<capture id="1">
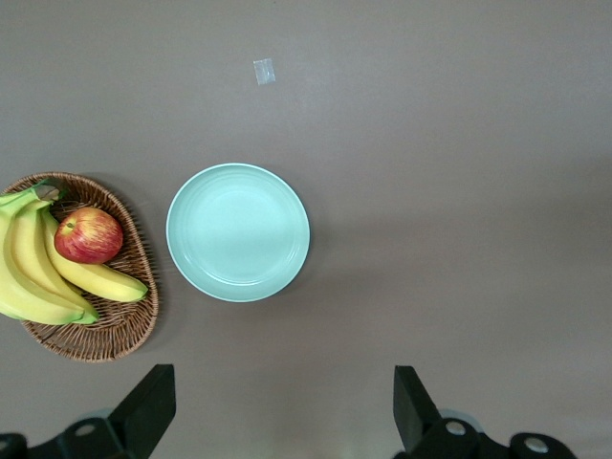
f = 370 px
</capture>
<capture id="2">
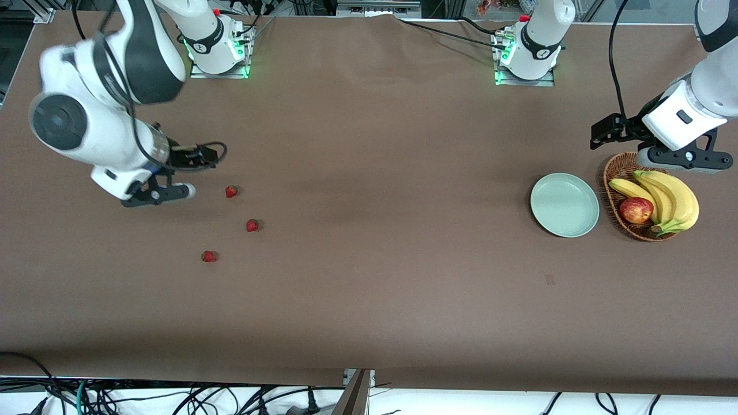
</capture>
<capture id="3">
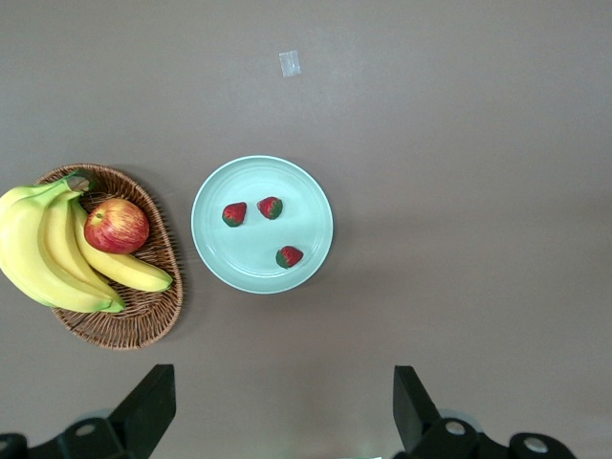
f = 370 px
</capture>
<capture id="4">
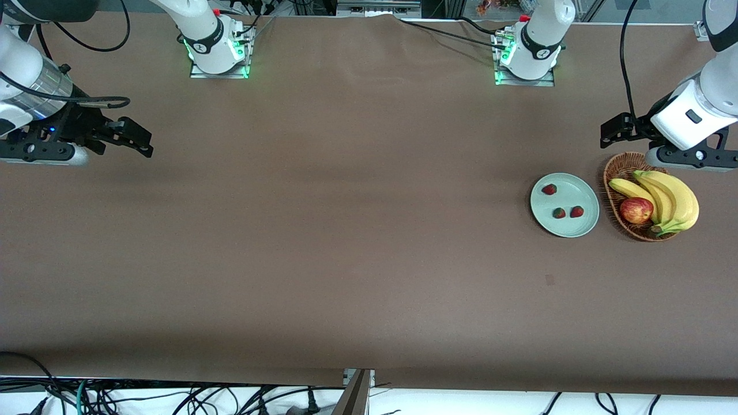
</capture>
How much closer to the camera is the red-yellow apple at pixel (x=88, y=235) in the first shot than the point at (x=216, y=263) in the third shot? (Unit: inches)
3.1 inches.
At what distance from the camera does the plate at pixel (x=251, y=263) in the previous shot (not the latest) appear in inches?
21.6 inches.
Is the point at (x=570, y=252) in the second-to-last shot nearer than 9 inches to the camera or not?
No.
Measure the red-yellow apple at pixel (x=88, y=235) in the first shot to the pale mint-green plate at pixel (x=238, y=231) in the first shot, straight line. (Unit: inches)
7.5 inches.
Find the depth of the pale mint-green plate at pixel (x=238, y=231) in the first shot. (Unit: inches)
21.0 inches.
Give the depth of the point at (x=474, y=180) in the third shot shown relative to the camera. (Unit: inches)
20.5 inches.
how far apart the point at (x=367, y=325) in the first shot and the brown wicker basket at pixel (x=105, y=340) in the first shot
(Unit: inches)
15.6 inches.
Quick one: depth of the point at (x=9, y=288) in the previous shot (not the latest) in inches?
22.6 inches.
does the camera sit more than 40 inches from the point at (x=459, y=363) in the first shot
No.
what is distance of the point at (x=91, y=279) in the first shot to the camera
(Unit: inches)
19.6 inches.
